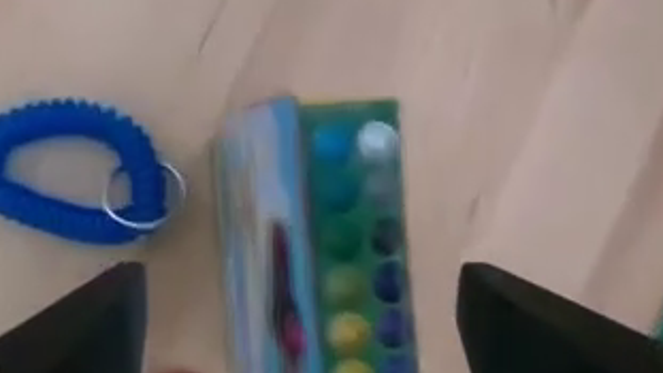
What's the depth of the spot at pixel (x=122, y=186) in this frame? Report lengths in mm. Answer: roughly 200 mm
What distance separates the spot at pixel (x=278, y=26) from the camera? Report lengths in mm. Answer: roughly 215 mm
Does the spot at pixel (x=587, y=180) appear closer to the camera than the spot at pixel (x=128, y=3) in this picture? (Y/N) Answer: N
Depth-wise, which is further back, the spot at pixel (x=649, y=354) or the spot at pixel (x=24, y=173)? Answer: the spot at pixel (x=24, y=173)
